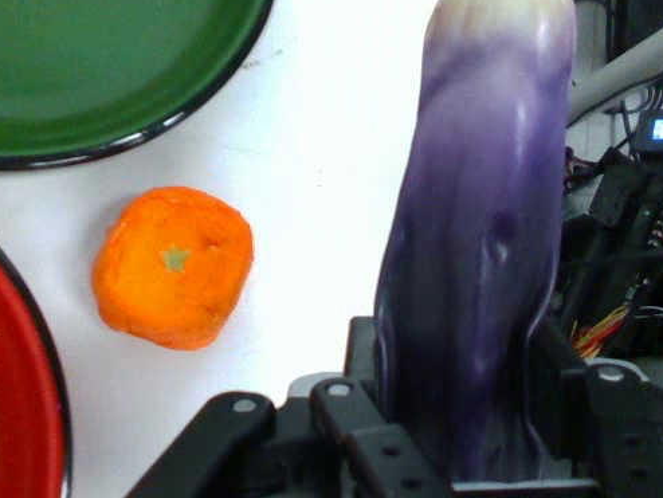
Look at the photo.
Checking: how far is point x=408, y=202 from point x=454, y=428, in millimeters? Just about 49 millimeters.
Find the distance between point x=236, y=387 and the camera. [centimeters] Approximately 33.2 centimeters.
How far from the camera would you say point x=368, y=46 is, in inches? Looks like 14.9 inches.
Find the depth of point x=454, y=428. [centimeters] Roughly 17.1 centimeters.
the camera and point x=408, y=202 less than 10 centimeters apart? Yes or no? No
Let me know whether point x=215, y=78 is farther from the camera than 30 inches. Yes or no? No
